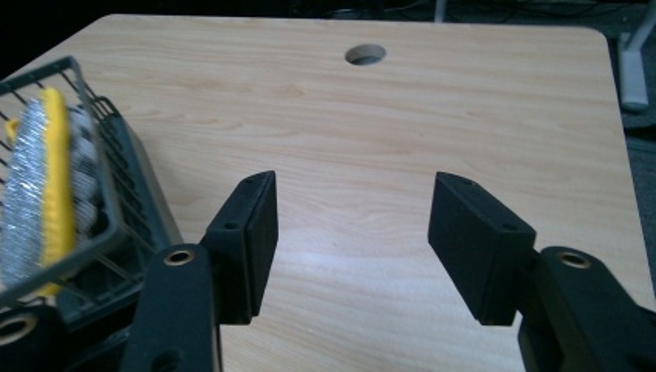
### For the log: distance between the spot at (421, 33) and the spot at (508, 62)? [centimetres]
11.6

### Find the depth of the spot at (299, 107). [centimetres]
36.2

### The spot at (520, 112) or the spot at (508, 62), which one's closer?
spot at (520, 112)

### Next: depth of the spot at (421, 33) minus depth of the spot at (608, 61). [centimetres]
8.7

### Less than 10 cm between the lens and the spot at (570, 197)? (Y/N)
N

